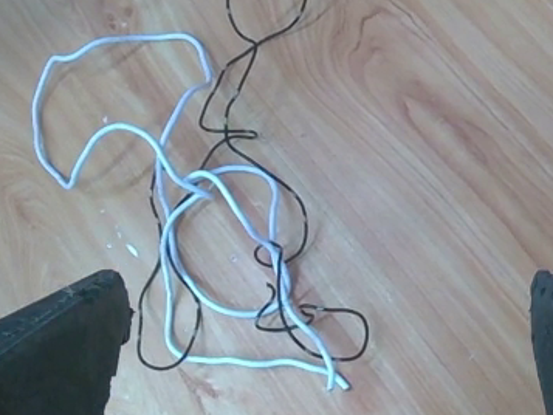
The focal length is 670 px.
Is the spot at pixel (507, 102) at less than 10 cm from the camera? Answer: No.
